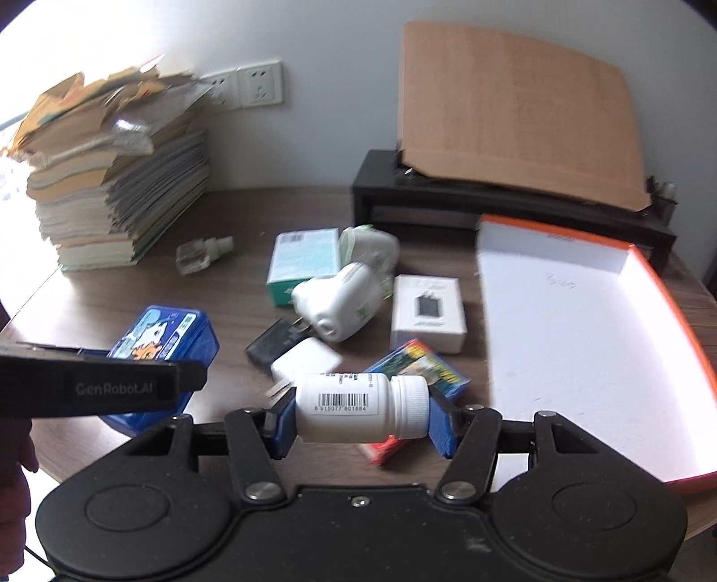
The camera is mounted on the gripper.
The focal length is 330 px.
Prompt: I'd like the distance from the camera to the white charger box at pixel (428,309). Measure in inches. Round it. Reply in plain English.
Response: The range from the camera to the white charger box at pixel (428,309) is 11 in.

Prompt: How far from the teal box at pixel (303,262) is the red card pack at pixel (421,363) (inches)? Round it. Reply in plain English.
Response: The vector from the red card pack at pixel (421,363) to the teal box at pixel (303,262) has a length of 6 in.

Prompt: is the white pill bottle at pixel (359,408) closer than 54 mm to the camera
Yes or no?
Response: No

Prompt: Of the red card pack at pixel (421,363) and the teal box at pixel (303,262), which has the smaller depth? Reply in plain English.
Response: Between the red card pack at pixel (421,363) and the teal box at pixel (303,262), the one closer to the camera is the red card pack.

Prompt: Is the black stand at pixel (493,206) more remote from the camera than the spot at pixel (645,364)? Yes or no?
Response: Yes

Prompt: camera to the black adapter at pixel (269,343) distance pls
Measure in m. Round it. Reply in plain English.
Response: The black adapter at pixel (269,343) has a depth from the camera of 0.26 m.

